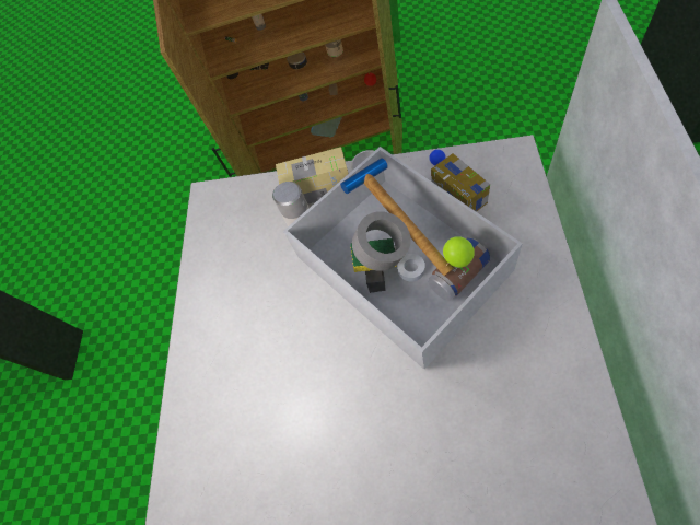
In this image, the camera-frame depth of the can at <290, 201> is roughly 104.9 centimetres.
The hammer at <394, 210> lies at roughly 96.5 centimetres from the camera.
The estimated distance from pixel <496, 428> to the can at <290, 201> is 63.4 centimetres.
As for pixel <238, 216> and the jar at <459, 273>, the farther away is pixel <238, 216>.
